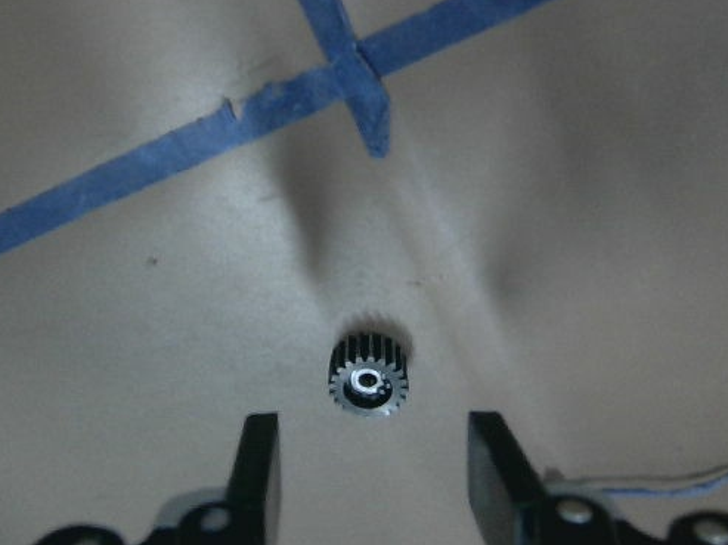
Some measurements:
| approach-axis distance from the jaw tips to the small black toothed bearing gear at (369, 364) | 0.9 in |
